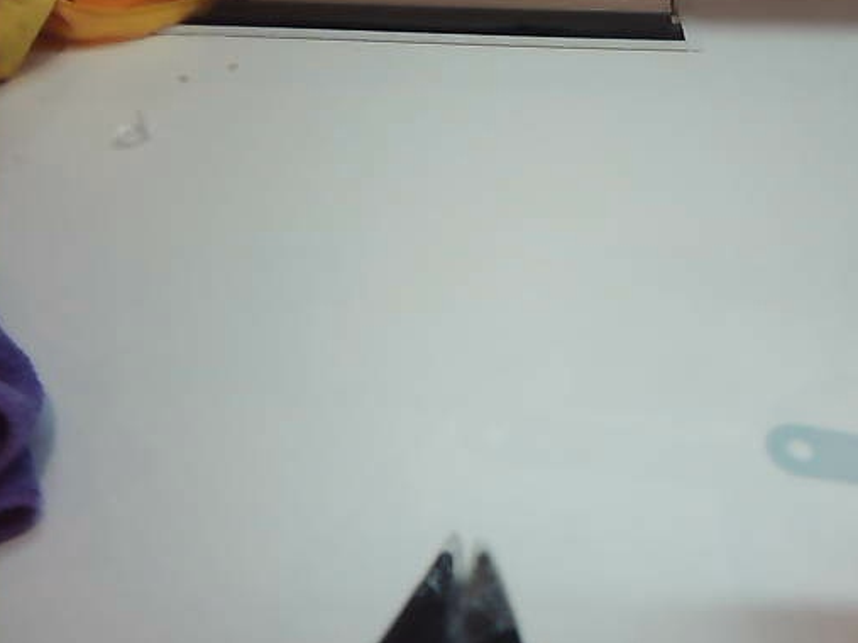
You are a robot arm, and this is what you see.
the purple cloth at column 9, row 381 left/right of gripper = left
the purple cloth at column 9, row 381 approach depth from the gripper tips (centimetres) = 13.7
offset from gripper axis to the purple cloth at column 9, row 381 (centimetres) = left 16.5, down 7.3
